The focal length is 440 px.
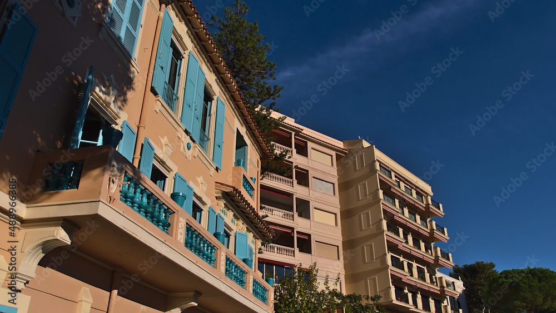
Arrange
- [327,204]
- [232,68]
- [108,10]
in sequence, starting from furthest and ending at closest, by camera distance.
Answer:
[327,204] → [232,68] → [108,10]

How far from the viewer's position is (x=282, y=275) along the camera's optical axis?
97.8 ft

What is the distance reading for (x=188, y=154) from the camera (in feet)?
39.4

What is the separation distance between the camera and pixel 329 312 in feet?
82.4

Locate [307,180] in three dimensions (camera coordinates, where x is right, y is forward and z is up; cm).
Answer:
(248, 3669, -204)

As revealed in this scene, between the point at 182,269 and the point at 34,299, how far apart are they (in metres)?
2.81

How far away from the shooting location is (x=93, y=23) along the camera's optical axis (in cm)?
854

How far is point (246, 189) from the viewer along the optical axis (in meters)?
16.6

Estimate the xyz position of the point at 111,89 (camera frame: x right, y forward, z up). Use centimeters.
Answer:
(-334, 883, 135)

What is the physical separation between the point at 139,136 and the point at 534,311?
47994 millimetres

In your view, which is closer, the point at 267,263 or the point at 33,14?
the point at 33,14

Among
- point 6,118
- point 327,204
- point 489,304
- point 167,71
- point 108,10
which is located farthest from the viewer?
point 489,304

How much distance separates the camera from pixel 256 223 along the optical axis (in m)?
16.4

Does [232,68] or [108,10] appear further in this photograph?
[232,68]

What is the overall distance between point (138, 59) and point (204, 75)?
3666mm

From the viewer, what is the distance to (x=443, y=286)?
41.1 m

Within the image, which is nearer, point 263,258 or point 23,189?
point 23,189

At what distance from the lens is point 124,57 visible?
9.50 meters

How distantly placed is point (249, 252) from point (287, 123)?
2219cm

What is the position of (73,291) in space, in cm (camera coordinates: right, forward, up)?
(-325, 698, -214)

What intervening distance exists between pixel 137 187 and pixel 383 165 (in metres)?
35.9

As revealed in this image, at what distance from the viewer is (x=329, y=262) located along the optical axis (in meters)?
33.8

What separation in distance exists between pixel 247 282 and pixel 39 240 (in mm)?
7089
